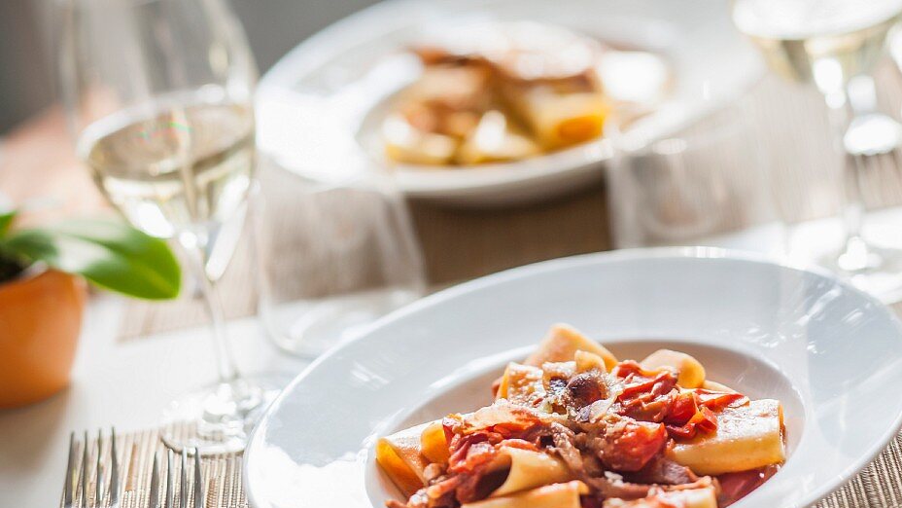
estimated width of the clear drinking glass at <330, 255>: 9.2 centimeters.
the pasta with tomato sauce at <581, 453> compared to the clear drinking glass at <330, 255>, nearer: The pasta with tomato sauce.
